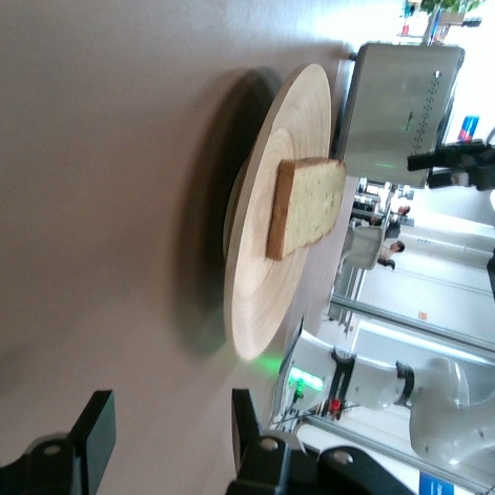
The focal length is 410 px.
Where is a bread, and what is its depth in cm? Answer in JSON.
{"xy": [309, 184], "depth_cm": 43.8}
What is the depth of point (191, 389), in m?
0.42
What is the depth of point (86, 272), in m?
0.22
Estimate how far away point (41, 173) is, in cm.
17.7
